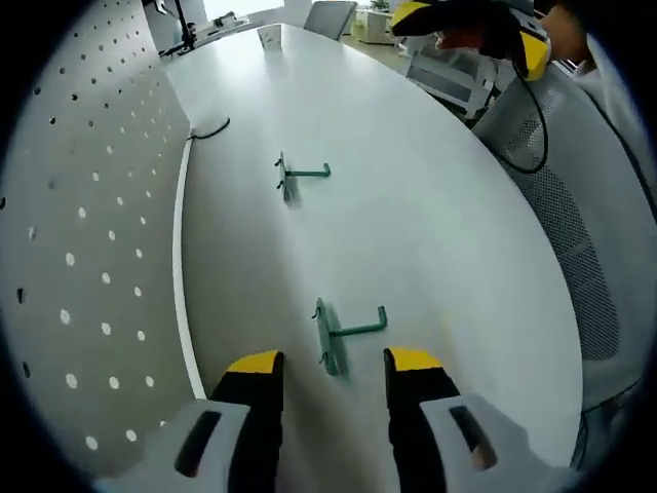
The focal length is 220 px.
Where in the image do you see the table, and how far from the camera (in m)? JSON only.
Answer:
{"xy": [441, 236], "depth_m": 0.154}

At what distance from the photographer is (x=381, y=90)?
0.816 ft

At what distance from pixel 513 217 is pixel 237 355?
0.890 ft

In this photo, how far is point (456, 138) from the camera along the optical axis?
0.676 feet

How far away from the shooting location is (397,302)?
0.444 ft

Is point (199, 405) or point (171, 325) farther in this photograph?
point (171, 325)

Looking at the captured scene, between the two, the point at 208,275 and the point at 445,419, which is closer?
the point at 445,419

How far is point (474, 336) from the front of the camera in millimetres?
123

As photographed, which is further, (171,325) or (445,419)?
(171,325)

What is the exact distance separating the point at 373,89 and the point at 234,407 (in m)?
0.361

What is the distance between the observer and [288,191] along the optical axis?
17.2cm

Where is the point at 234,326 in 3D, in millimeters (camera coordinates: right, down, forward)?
(-65, 50, 129)

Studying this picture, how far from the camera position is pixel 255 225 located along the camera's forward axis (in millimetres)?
159

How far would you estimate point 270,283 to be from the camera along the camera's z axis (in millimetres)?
141

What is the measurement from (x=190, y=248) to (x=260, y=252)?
66mm

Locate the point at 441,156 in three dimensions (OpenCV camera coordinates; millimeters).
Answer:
(115, -98, 190)

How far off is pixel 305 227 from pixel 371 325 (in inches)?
3.24

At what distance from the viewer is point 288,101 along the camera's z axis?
0.776 ft
